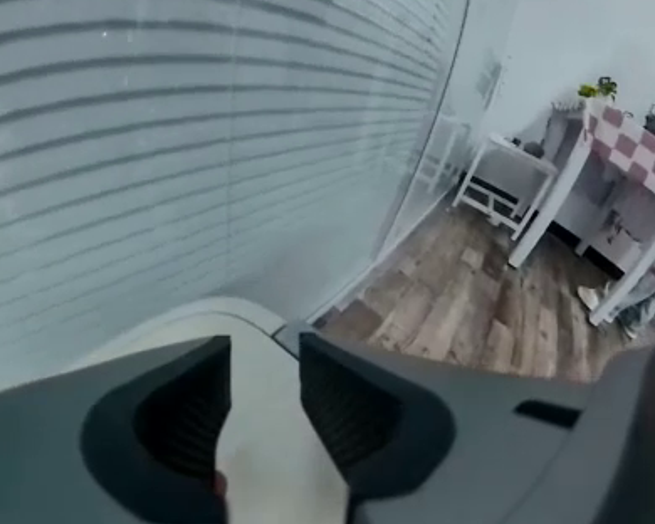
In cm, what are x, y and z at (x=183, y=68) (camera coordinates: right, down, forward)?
(-8.4, -12.0, 11.1)

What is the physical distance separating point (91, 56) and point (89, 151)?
56mm

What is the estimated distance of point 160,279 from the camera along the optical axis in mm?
208

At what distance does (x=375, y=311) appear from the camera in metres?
0.734

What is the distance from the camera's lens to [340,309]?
708 millimetres

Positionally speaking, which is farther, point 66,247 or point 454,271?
point 454,271

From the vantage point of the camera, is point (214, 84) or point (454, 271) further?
point (454, 271)

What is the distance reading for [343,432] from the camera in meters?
0.085

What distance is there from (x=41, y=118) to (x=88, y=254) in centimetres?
10.4

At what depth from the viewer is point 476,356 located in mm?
713

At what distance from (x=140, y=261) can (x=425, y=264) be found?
89.8 centimetres

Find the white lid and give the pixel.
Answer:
(271, 511)

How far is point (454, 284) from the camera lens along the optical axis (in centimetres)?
88.5

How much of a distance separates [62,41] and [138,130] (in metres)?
0.069

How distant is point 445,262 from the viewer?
0.952 m

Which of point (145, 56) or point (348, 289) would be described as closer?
point (145, 56)

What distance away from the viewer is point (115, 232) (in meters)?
0.143

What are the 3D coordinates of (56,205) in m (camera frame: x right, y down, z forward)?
(-0.161, -0.028, 0.096)
